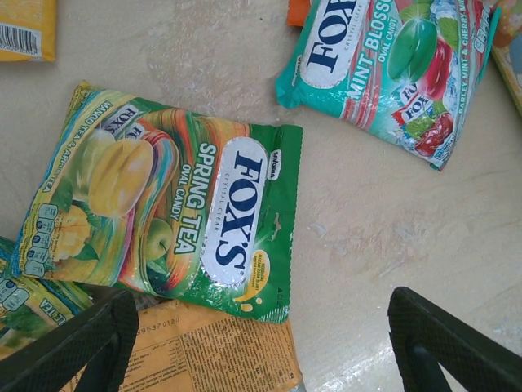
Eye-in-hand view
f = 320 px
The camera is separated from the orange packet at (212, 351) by 0.186 m.
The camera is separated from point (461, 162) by 0.264 m.
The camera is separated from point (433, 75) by 0.227 m.
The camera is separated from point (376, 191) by 0.249 m.
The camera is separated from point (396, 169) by 0.255 m.
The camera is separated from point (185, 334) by 0.186 m.
